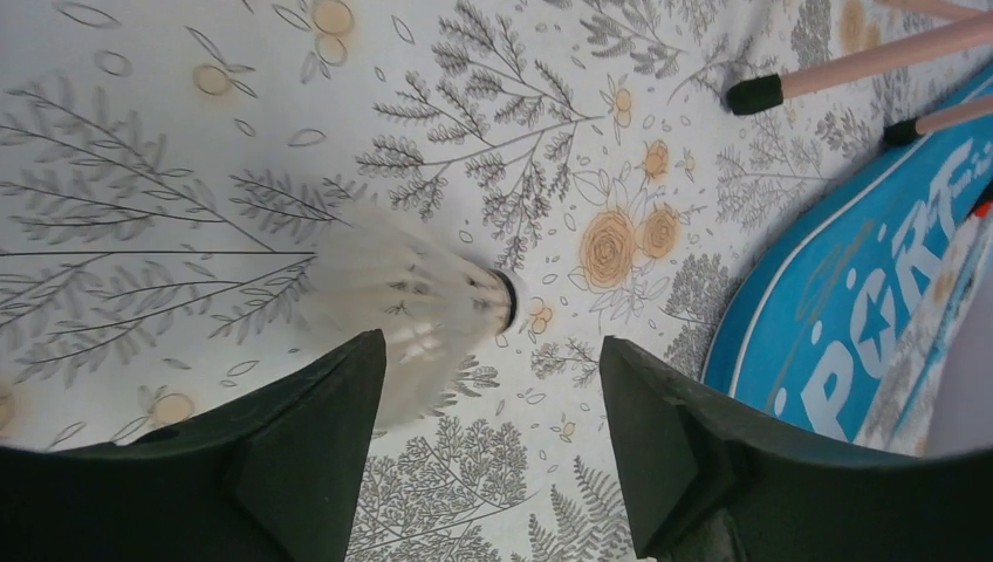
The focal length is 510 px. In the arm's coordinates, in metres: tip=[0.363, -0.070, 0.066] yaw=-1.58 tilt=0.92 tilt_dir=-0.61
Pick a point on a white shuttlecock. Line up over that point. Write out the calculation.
White shuttlecock: at (398, 287)
Spot straight below the gripper: (413, 318)
Error right in the picture ≈ -0.006 m
Error up in the picture ≈ 0.012 m
Picture right, in the arm's axes = (cos(yaw), sin(yaw)) = (cos(-1.58), sin(-1.58)) = (-0.009, -1.000)
Picture up, in the arm's axes = (-sin(yaw), cos(yaw)) = (1.000, -0.009)
Move = error right × picture right + error up × picture up = -0.006 × (-0.009, -1.000) + 0.012 × (1.000, -0.009) = (0.012, 0.006) m
New position = tip + move = (0.363, -0.070) + (0.012, 0.006) = (0.375, -0.064) m
Length of the move = √(0.012² + 0.006²) = 0.013 m
Already lined up (within 0.02 m)? 0.013 < 0.02, so yes
